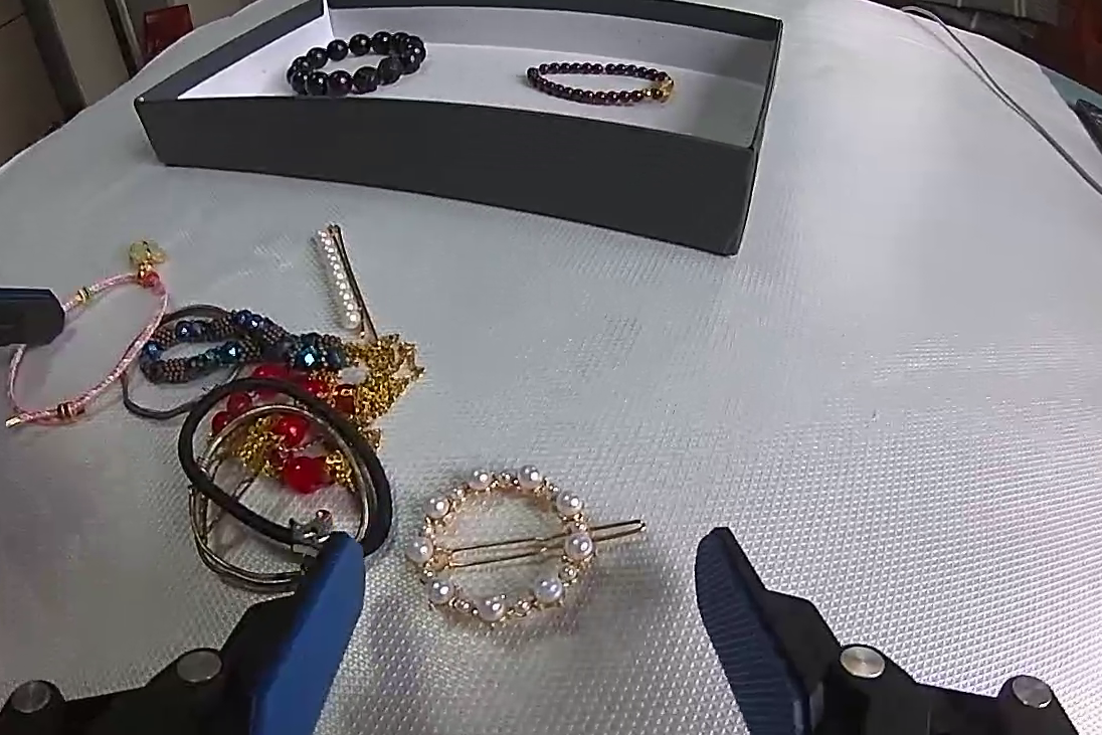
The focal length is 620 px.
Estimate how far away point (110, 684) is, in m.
0.113
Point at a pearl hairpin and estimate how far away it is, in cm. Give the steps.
Pixel: (579, 540)
Edge pixels: (424, 507), (576, 584)
Size in the image = √((576 - 424)² + (584 - 507)²) = 170 px
Actual size ≈ 3.8 cm
Depth = focal length · actual size / size in the image = 620 · 3.8 / 170 = 13.9 cm
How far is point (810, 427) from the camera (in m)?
0.152
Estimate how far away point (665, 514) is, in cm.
14.0
